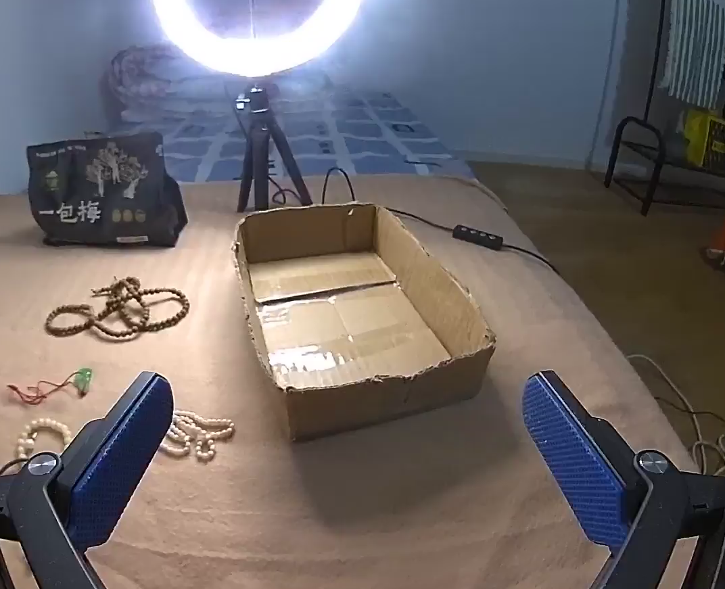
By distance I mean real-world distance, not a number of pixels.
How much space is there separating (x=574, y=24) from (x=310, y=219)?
1.873 m

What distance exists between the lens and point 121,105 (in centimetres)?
104.1

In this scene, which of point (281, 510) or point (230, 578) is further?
point (281, 510)

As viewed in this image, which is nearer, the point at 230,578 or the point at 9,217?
the point at 230,578

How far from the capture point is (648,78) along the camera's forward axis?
1.627m

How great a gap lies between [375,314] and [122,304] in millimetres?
265

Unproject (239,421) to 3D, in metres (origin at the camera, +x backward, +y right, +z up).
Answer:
(-0.301, -0.093, -0.099)

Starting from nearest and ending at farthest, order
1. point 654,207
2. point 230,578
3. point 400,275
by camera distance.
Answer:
1. point 230,578
2. point 400,275
3. point 654,207

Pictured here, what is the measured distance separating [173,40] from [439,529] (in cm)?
55.7

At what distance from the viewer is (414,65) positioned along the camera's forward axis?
1570 mm

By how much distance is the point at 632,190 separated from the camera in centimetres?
166.1

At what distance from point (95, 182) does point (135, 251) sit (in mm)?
110

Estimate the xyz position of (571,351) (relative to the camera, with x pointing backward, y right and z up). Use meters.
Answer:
(-0.382, 0.211, -0.061)

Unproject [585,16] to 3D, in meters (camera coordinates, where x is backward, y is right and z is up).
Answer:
(-1.442, 1.087, 1.283)

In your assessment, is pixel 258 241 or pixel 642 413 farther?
pixel 258 241

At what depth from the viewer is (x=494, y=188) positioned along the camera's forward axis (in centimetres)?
159.4

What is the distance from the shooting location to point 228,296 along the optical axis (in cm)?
42.6

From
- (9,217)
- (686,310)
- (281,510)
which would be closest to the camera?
(281,510)

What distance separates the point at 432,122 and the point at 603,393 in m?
1.647

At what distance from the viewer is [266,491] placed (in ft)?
0.842

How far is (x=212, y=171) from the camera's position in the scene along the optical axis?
74.4cm

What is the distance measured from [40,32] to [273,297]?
0.934 meters

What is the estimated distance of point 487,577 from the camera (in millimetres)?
211
